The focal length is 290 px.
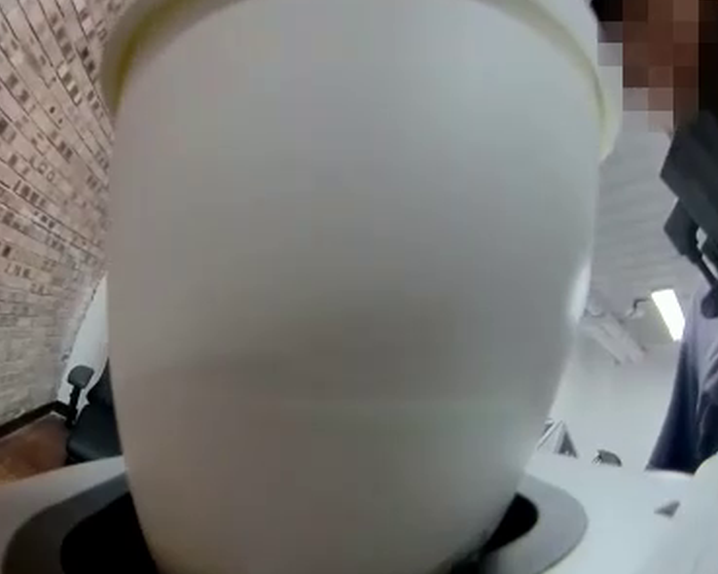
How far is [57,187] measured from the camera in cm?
81.9

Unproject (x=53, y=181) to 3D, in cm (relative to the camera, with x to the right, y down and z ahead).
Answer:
(-122.6, -46.0, 78.0)

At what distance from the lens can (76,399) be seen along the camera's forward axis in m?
0.811

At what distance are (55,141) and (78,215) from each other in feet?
1.530

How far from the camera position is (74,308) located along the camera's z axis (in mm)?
1272

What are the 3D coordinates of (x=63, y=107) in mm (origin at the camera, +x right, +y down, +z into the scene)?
(-1062, -701, 661)

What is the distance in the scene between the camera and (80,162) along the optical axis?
0.905m

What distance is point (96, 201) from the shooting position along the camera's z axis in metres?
1.149

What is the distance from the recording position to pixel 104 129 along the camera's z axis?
97.0cm

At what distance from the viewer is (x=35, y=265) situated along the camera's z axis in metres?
0.834

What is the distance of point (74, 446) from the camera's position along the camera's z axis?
0.662 metres

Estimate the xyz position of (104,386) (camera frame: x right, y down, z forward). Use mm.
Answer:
(-1183, 472, 1019)

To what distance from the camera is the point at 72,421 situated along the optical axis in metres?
0.796
